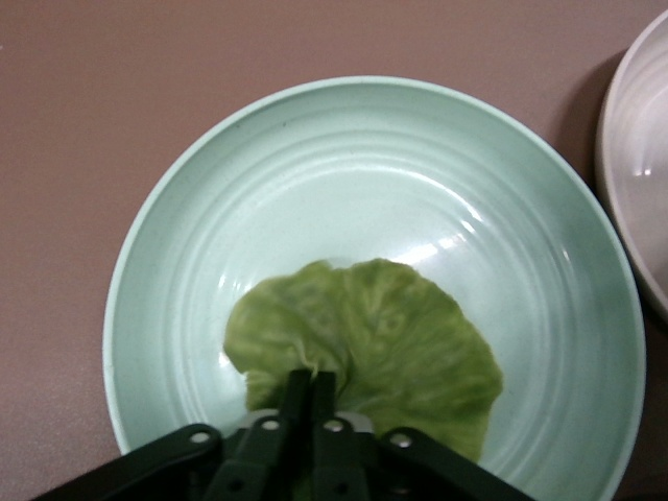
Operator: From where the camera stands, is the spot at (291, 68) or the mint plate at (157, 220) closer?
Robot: Comparing the spot at (291, 68) with the mint plate at (157, 220), the nearer to the camera is the mint plate at (157, 220).
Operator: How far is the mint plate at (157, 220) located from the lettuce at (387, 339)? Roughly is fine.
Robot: Measured in 3D, the distance from the mint plate at (157, 220) to the lettuce at (387, 339) is 10cm.
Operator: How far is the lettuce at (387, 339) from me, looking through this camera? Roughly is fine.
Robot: Measured from the camera, the lettuce at (387, 339) is 16cm away.
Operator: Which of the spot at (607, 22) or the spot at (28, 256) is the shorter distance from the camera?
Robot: Looking at the spot at (607, 22) and the spot at (28, 256), the camera sits closer to the spot at (28, 256).
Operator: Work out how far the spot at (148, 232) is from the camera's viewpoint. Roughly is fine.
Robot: In this image, the depth of the spot at (148, 232) is roughly 15cm.
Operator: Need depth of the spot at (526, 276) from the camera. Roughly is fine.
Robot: The camera is separated from the spot at (526, 276) by 18cm.
